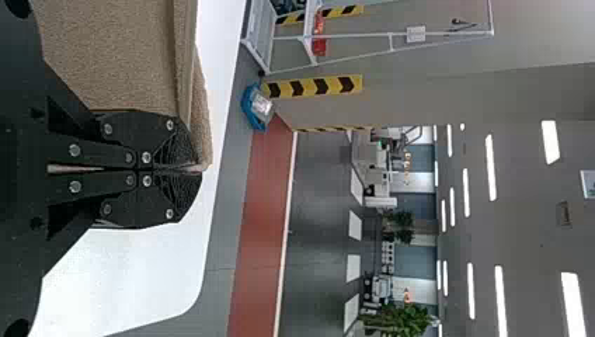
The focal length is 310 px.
Query: Which object has the greater depth, point (87,285) or point (397,48)?
Result: point (397,48)
Query: How far is point (122,245) from me, looking through this camera? [m] Number only.
Result: 0.31
Query: Compare the depth of point (498,274) and point (560,261); which is closer to the camera?
Result: point (560,261)
Query: How far are point (498,274) and point (560,261) from each other? [m] Number only.
Result: 2.16
